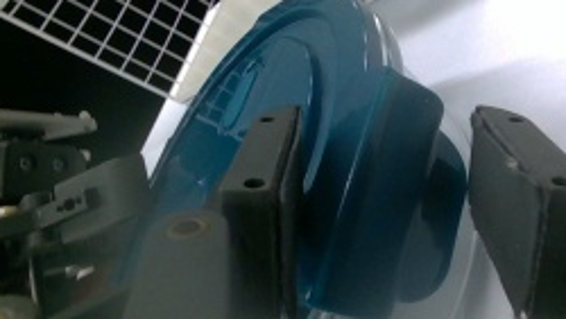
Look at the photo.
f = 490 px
Q1. what depth is the surface at 535,292 at
(in millimeters)
A1. Its depth is about 68 mm.

Q2. Does the surface at 32,186 or the surface at 252,23 sit farther from the camera?
A2. The surface at 252,23, by depth.

Q3. Along the viewing direction, how far away is the surface at 327,295? (in millimeters)
A3. Roughly 76 mm from the viewpoint.

